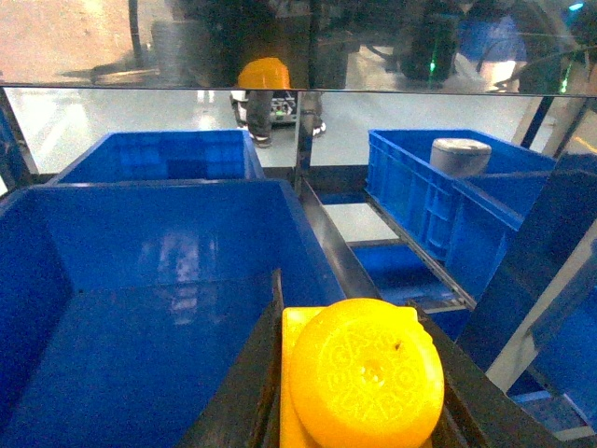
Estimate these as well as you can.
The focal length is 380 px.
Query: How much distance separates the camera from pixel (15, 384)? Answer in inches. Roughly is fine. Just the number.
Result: 16
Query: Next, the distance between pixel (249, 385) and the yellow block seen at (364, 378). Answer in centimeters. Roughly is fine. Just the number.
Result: 2
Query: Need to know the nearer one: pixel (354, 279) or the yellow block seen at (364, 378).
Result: yellow block seen at (364, 378)
